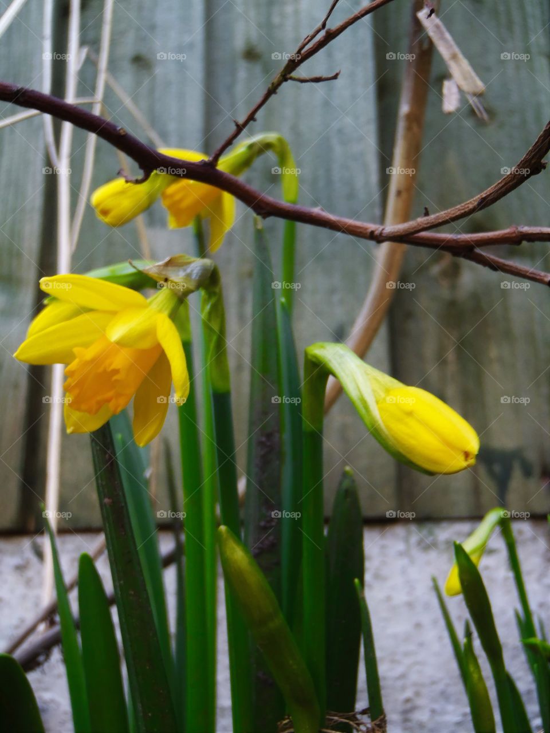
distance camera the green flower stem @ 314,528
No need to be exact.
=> 0.37m.
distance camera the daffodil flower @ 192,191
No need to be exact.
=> 0.42m.
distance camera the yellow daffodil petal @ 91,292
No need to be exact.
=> 0.35m.
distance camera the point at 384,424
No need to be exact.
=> 0.32m.
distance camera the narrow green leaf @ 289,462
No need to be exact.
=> 0.41m.
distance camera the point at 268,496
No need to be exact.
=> 0.40m.
